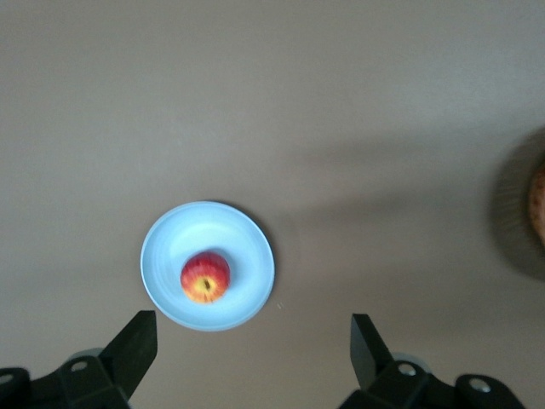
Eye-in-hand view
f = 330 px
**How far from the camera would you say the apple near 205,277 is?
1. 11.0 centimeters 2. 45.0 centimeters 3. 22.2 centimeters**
2

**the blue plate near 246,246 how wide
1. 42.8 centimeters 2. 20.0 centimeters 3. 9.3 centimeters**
2

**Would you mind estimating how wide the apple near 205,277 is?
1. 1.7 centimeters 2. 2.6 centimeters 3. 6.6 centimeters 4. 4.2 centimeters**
3

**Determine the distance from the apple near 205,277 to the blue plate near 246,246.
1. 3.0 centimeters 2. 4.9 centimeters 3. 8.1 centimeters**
3

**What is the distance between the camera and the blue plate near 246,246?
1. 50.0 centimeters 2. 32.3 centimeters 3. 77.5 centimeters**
1

